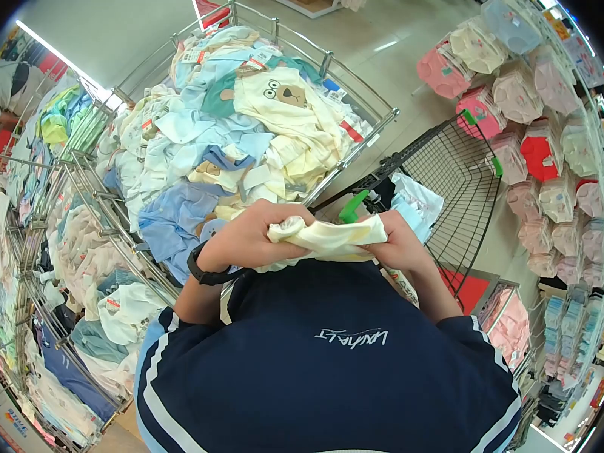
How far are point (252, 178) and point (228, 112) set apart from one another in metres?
0.198

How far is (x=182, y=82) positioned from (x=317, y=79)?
434 millimetres

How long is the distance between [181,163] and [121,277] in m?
0.357

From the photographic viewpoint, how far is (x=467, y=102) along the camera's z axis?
110.1 cm

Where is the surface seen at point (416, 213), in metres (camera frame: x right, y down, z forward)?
(0.555, -0.069, 1.024)

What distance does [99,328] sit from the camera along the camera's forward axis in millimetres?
490

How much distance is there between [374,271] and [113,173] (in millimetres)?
776

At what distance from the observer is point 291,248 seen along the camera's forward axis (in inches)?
10.36

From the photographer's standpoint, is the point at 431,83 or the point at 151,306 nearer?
the point at 151,306

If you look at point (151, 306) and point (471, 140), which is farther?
point (471, 140)

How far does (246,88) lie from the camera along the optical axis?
0.556 m

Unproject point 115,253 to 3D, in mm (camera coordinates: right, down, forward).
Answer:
(-538, 66, 505)

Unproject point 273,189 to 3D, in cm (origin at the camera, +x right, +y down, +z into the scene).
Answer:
(-7.6, -9.9, 61.4)

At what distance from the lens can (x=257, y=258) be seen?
25.4 cm

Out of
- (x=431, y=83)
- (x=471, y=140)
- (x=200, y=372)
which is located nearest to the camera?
(x=200, y=372)

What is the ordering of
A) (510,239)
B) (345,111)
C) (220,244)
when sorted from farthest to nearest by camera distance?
1. (510,239)
2. (345,111)
3. (220,244)

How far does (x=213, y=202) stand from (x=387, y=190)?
0.738 m

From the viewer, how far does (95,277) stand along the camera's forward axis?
18.70 inches

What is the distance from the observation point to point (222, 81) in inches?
20.53

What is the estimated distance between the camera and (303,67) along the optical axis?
63.5 cm

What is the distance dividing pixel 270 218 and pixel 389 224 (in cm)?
15.1

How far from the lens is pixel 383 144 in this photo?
5.165ft

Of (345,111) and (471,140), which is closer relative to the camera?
(345,111)
